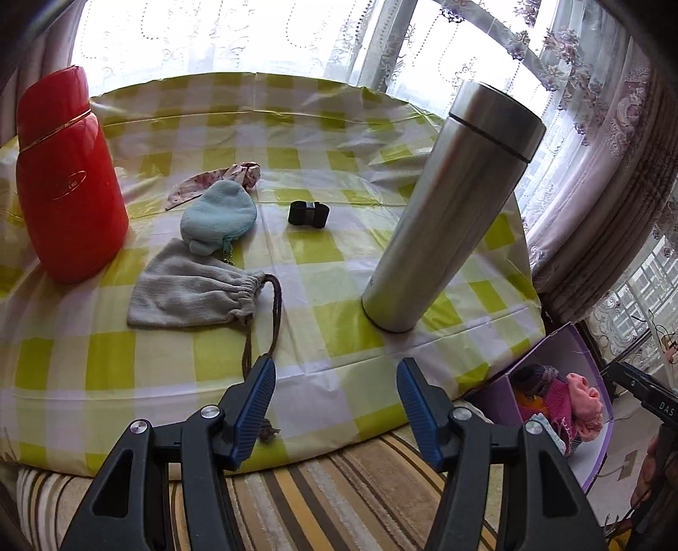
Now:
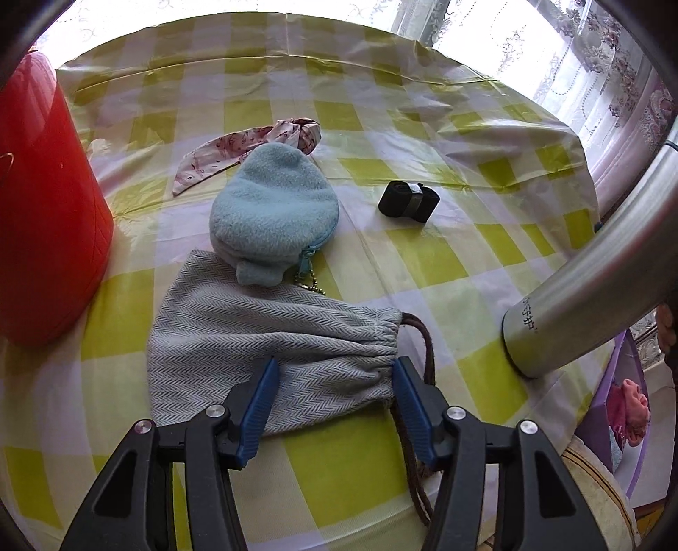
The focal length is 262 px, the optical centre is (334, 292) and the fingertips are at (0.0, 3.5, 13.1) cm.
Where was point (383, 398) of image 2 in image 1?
[237, 314]
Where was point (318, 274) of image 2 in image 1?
[234, 254]
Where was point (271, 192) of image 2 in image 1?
[216, 208]
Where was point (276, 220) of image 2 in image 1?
[211, 221]
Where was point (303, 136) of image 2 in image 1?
[247, 175]
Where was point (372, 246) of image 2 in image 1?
[273, 240]
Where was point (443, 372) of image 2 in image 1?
[295, 309]
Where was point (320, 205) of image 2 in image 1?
[241, 216]
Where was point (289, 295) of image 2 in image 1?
[214, 263]
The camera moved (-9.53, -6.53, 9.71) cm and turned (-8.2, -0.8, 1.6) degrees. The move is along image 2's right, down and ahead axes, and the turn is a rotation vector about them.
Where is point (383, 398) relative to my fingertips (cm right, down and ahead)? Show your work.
Match in image 1: (237, 314)
Lens distortion: small
Without the rotation = (237, 314) rotated by (8.2, 0.8, -1.6) degrees = (242, 279)
Parallax in x = 242 - 383 = -141 px
Pixels from centre = 242 - 334 = -92 px
Depth = (focal length × move right - pixels from centre × move ahead) / parallax = (262 × (-9.53) - (-92) × 9.71) / (-141) = (-2496.86 - (-893.32)) / (-141) = -1603.54 / (-141) = 11.4 cm
Right of the camera ≈ 2.3 cm
Down from the camera ≈ 4.9 cm
From the fingertips = (right, down, depth) - fingertips = (2.3, 4.9, 11.4) - (0.0, 3.5, 13.1) = (2.3, 1.4, -1.7) cm
Between the fingers? maybe
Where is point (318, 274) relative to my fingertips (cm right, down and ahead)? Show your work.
Match in image 1: (234, 254)
Lens distortion: too large to triangulate
Depth ≈ 16.2 cm
Right of the camera = (x - centre x) × depth / focal length = (318 - 334) × 16.2 / 262 = -1.0 cm
Down from the camera = (y - centre y) × depth / focal length = (274 - 292) × 16.2 / 262 = -1.1 cm
From the fingertips = (right, down, depth) - fingertips = (-1.0, -1.1, 16.2) - (0.0, 3.5, 13.1) = (-1.0, -4.6, 3.1) cm
Between the fingers? no
